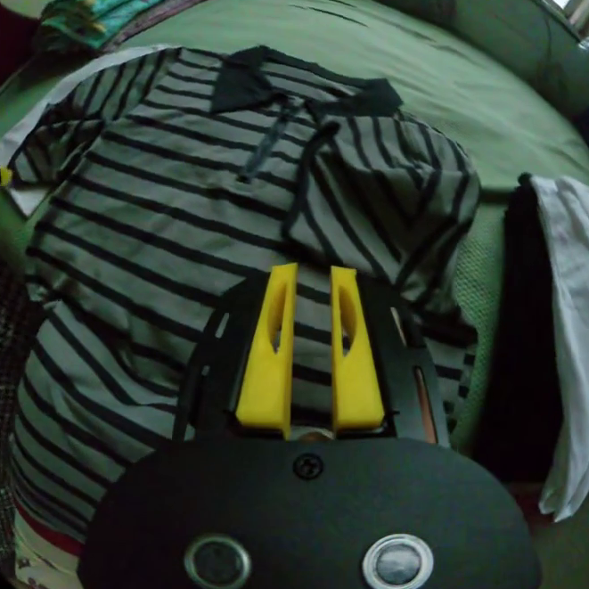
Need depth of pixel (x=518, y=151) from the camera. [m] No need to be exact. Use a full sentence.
Pixel (x=518, y=151) has a depth from the camera of 0.32 m.

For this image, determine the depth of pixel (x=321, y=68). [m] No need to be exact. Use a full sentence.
The range from the camera to pixel (x=321, y=68) is 0.29 m.

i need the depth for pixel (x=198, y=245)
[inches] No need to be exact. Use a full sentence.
Pixel (x=198, y=245) lies at roughly 9 in from the camera.

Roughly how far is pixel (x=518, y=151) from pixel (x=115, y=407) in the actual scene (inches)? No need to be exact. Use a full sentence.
The estimated distance from pixel (x=115, y=407) to pixel (x=518, y=151) is 29 in.

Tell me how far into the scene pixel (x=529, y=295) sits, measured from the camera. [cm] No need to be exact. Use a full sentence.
From the lens, pixel (x=529, y=295) is about 19 cm away.

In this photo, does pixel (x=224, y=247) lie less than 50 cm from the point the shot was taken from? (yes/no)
Yes.

